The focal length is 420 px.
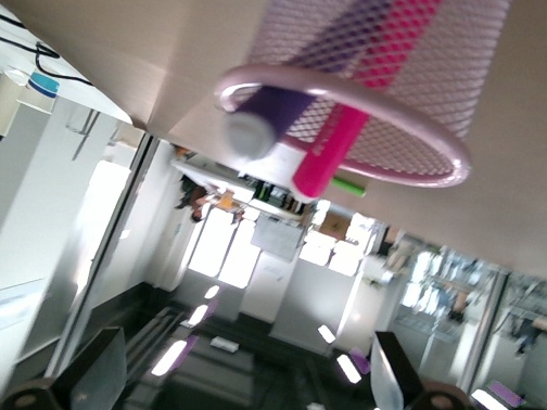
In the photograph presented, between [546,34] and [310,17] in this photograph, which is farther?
[546,34]

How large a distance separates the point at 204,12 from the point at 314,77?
9.52 inches

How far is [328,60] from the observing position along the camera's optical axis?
0.12 metres

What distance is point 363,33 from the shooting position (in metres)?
0.12

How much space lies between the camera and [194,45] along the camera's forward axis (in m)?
0.39

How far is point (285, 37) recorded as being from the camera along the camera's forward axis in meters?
0.13

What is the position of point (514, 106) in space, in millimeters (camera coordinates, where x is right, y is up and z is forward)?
(165, 67, 279)

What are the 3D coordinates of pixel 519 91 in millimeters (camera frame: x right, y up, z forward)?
(156, 72, 259)

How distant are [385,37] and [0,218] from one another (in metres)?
2.79

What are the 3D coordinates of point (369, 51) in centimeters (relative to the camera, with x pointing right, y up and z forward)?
(2.8, 4.4, 11.8)

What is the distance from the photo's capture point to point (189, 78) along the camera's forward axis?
1.697 feet

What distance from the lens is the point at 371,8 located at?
118 mm

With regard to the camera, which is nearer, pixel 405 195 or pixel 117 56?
pixel 117 56

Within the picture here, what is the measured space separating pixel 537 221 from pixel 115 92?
751mm

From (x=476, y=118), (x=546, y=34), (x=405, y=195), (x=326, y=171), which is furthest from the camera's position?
(x=405, y=195)

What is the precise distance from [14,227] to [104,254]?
65.84 inches

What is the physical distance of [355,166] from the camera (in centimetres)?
18.8

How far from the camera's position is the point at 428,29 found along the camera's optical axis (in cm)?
11.7

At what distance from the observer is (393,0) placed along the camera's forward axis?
4.61 inches

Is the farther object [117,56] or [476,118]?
[117,56]

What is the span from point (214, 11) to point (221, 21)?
1.3cm

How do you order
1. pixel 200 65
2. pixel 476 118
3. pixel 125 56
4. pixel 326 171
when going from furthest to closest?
pixel 125 56
pixel 200 65
pixel 476 118
pixel 326 171

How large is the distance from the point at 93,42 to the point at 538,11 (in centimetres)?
49.6
